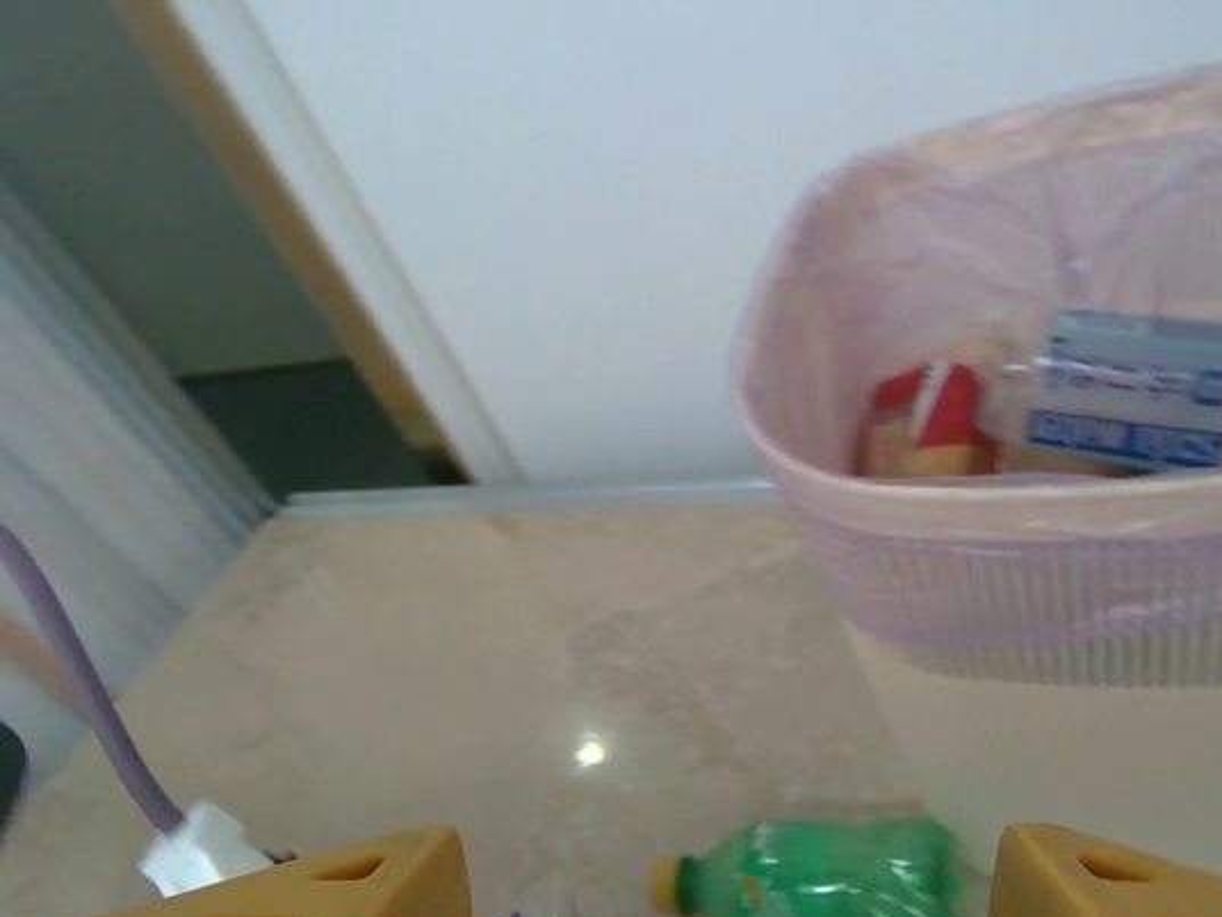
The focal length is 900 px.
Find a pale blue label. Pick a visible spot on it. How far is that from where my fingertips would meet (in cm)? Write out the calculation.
Where the fingertips would meet: pixel (730, 866), depth ≈ 9.4 cm
Pale blue label: pixel (1136, 393), depth ≈ 35.5 cm
Forward = object depth - fingertip depth = 35.5 - 9.4 = 26.1 cm
Right of the fingertips ≈ 16.3 cm
Down from the fingertips ≈ -9.3 cm
Distance = √(forward² + right² + down²) = √(26.1² + 16.3² + (-9.3)²) = 32.1 cm
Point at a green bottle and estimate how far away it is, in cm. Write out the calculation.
Position in the image: (787, 883)
Opposite edges: (655, 881), (958, 881)
Apparent size = 958 - 655 = 303 px
Physical size ≈ 16.0 cm
Distance from the camera = focal length × physical size / apparent size = 900 × 16.0 / 303 = 47.5 cm
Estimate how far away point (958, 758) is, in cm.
37.5
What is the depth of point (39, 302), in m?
0.80
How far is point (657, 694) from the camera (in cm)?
62.6
